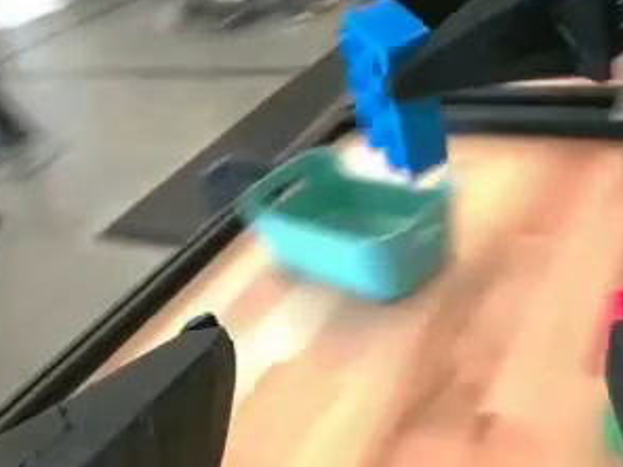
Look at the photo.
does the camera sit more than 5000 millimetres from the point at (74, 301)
No.

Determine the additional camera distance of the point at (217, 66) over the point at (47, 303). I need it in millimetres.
1599 millimetres.

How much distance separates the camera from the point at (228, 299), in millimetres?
531 millimetres.

